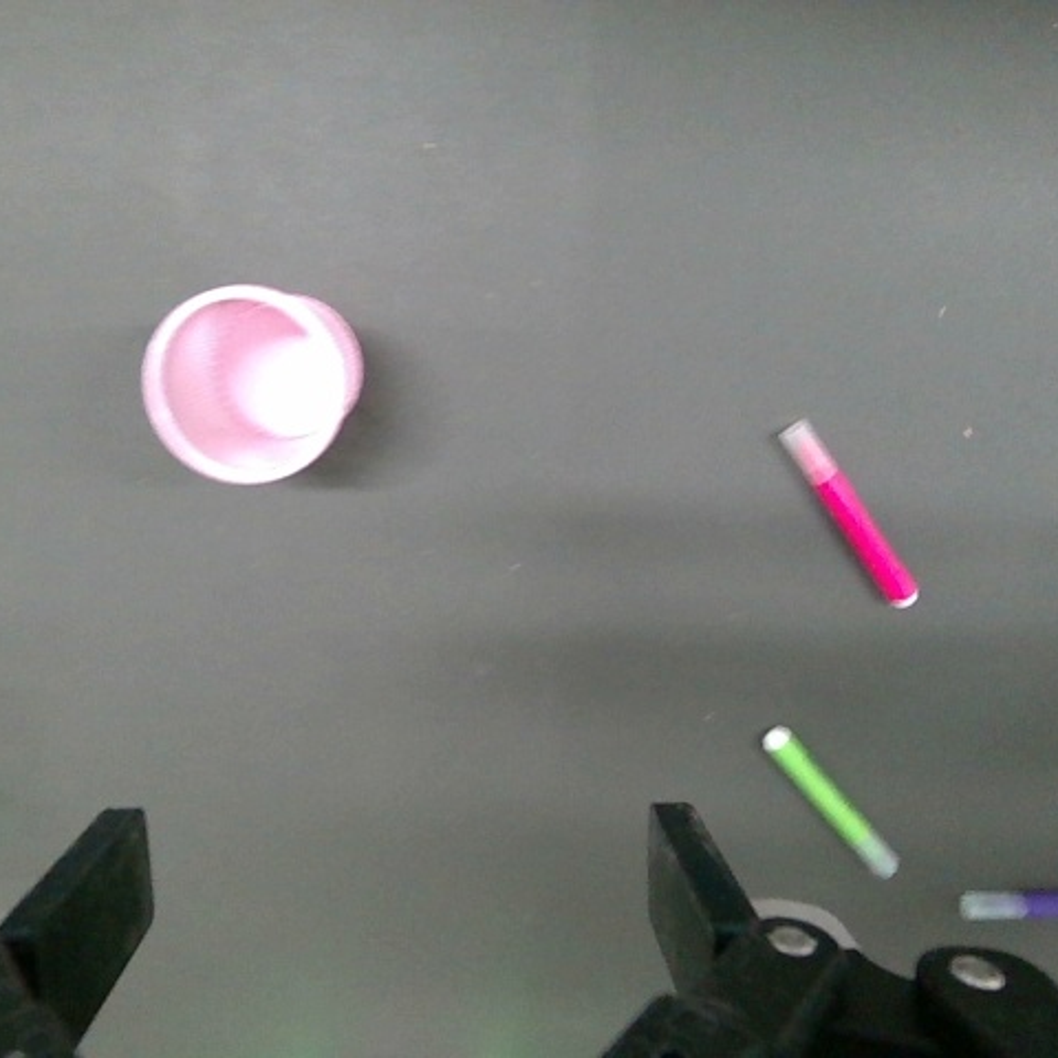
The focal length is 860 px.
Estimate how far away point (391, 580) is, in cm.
51.9
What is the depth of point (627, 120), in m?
0.449
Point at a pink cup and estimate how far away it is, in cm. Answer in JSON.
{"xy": [252, 373], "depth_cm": 48.0}
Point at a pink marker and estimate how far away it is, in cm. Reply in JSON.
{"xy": [799, 439], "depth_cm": 48.9}
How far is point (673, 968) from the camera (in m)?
0.134
